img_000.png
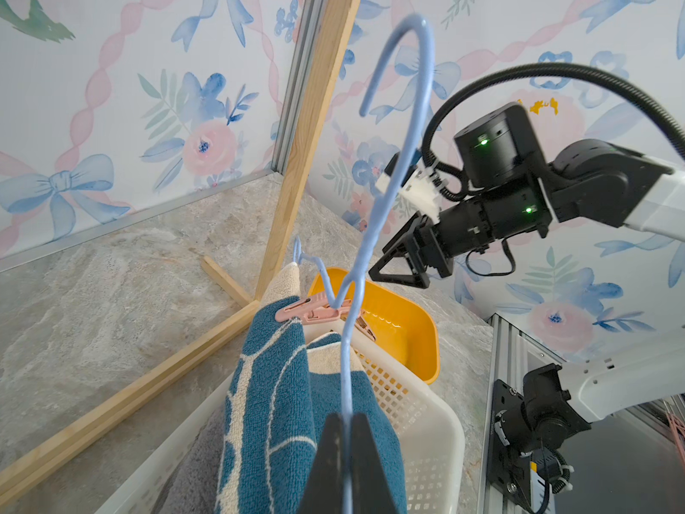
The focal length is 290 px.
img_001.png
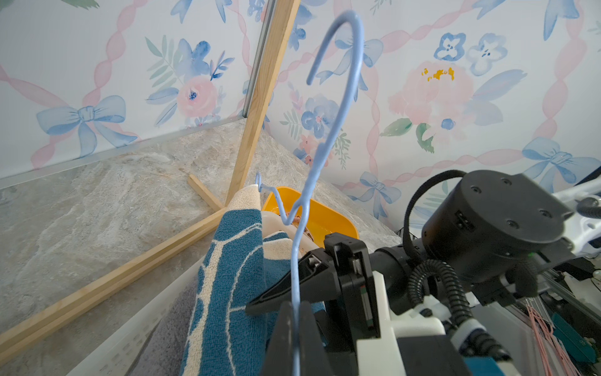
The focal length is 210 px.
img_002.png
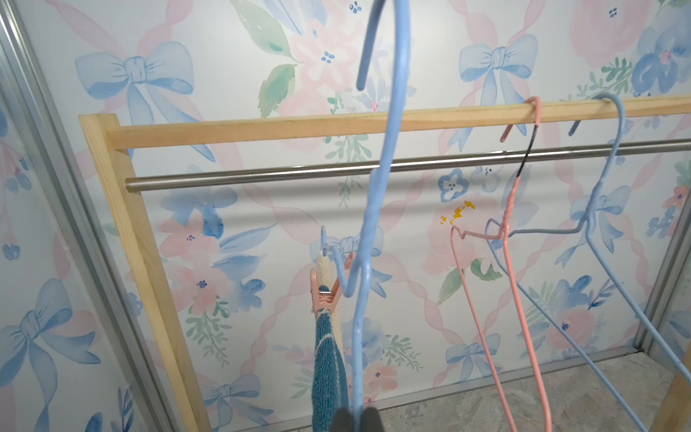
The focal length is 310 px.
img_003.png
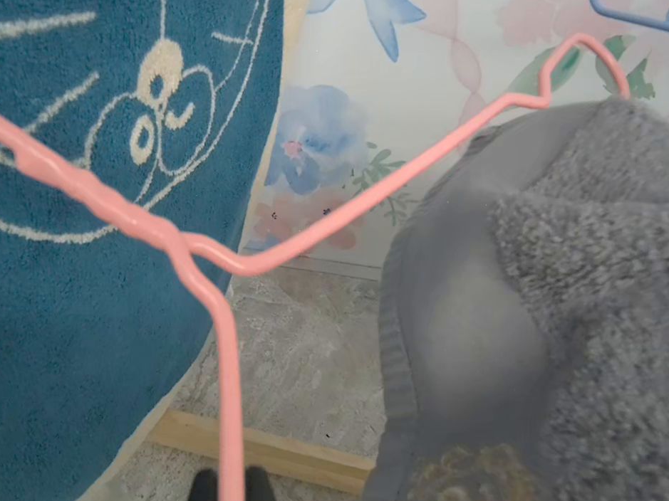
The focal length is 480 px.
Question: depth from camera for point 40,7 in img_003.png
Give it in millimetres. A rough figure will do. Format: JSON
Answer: {"result_mm": 123}

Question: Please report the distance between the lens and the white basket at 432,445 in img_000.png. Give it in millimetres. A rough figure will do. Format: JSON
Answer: {"result_mm": 366}

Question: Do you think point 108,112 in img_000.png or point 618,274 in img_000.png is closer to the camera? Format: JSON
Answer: {"result": "point 108,112 in img_000.png"}

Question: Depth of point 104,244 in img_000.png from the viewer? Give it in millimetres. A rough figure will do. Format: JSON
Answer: {"result_mm": 476}

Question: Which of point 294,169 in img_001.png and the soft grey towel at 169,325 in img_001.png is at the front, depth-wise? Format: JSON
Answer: {"result": "soft grey towel at 169,325 in img_001.png"}

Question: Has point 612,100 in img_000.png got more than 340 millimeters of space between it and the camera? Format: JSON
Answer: {"result": true}

